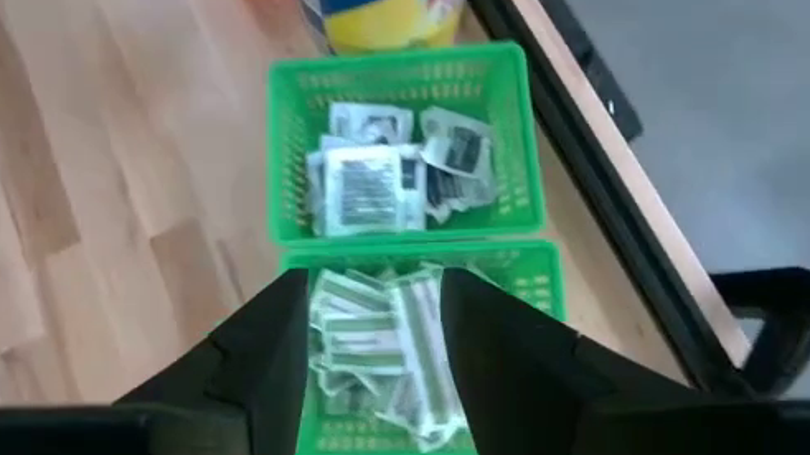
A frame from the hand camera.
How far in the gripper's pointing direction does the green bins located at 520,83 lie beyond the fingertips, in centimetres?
Around 21.3 centimetres forward.

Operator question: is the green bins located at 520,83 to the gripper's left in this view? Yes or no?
No.

